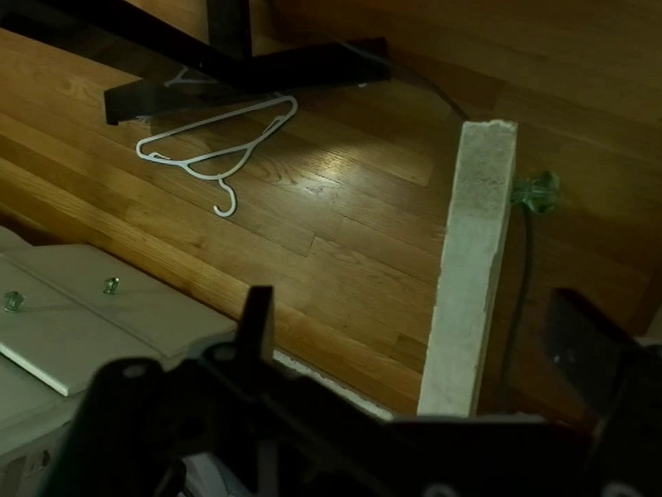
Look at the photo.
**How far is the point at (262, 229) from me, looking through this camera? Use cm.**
approx. 111.1 cm

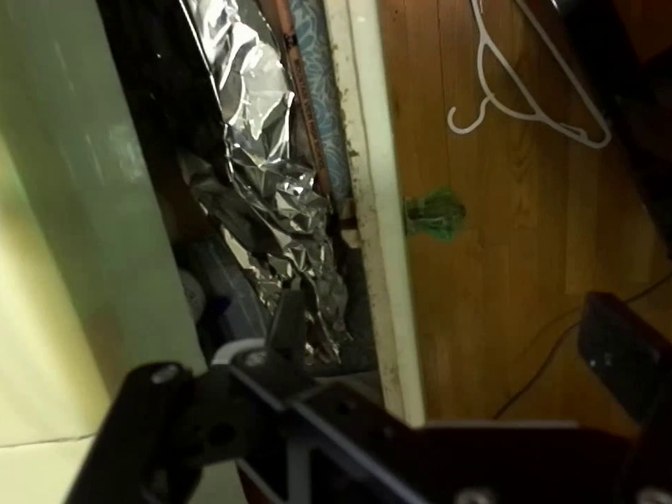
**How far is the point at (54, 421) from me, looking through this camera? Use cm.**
approx. 14.8 cm

